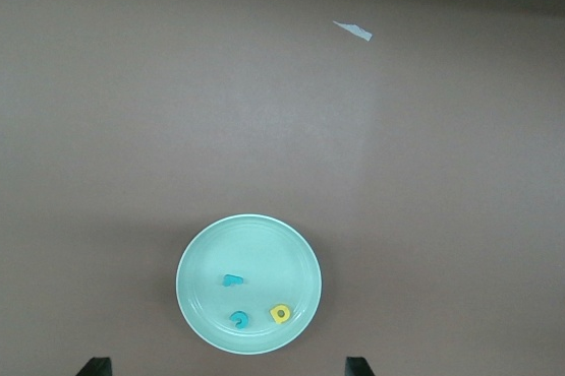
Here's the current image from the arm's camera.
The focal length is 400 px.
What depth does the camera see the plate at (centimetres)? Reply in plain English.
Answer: The camera is separated from the plate by 55.9 centimetres.
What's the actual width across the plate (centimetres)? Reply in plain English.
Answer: The plate has a width of 19.8 centimetres.
